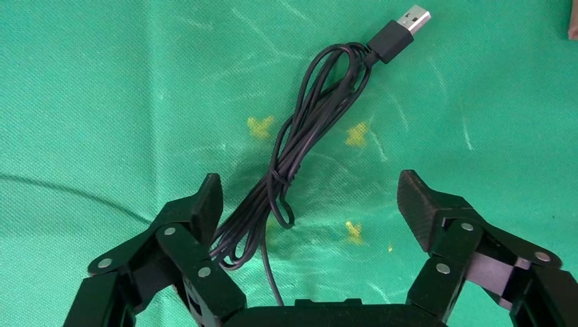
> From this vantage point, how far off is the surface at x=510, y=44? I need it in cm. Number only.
17.9
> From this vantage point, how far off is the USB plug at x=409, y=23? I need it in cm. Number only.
15.6
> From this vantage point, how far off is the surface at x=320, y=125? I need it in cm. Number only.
15.6
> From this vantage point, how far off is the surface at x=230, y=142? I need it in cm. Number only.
16.3
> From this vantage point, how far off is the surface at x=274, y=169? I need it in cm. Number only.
16.0
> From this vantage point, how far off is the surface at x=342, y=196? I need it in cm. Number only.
17.9
